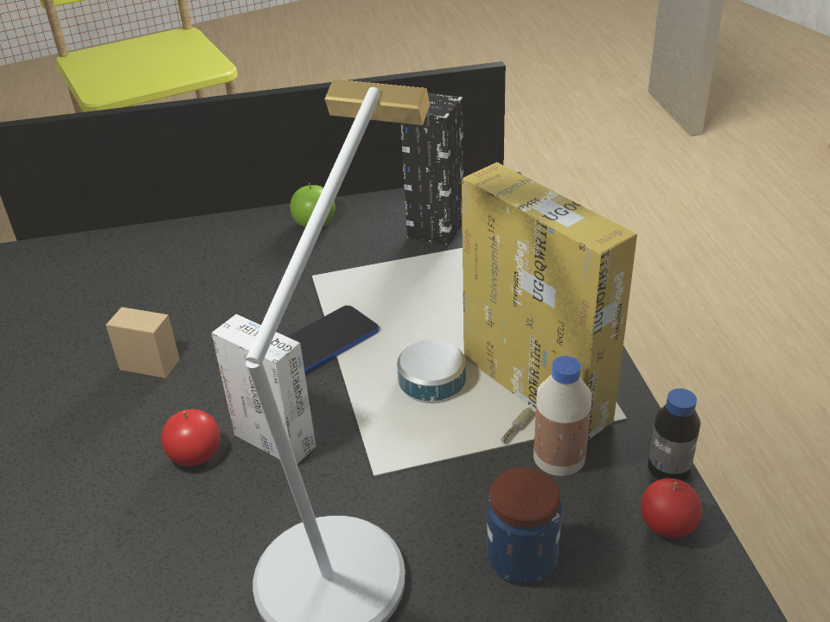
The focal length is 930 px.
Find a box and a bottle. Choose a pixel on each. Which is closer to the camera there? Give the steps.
Box: at (434, 171), depth ≈ 133.9 cm
Bottle: at (562, 419), depth ≈ 98.5 cm
Comparison: 98.5 < 133.9
Answer: bottle
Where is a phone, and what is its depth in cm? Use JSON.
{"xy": [333, 335], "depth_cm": 123.5}
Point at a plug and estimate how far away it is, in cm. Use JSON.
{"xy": [518, 423], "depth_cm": 108.8}
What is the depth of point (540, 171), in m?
3.02
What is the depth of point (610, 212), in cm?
280.7
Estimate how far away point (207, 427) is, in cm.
104.9
